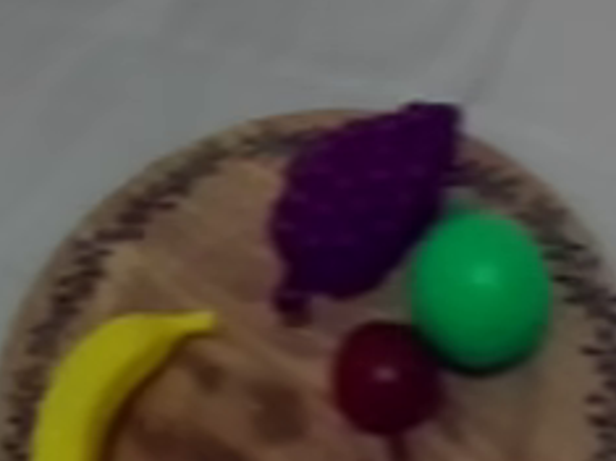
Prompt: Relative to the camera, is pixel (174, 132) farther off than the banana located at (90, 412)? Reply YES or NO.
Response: YES

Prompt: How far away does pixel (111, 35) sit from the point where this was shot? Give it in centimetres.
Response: Pixel (111, 35) is at a depth of 61.0 cm.

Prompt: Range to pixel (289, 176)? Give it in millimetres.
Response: Along the camera's viewing axis, pixel (289, 176) is 468 mm out.

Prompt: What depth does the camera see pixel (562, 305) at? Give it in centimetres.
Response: Pixel (562, 305) lies at roughly 45.0 cm from the camera.

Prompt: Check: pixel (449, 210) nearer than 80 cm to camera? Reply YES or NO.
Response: YES

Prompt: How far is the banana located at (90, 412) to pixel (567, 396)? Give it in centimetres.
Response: The straight-line distance between the banana located at (90, 412) and pixel (567, 396) is 20.9 cm.

